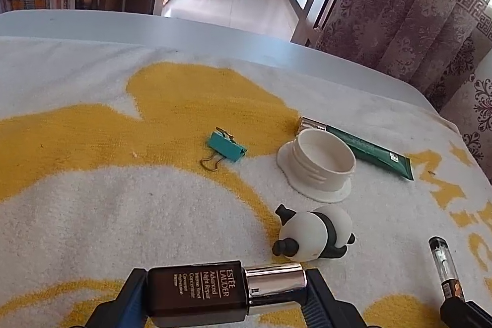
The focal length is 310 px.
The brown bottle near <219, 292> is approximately 2.2 cm in width.
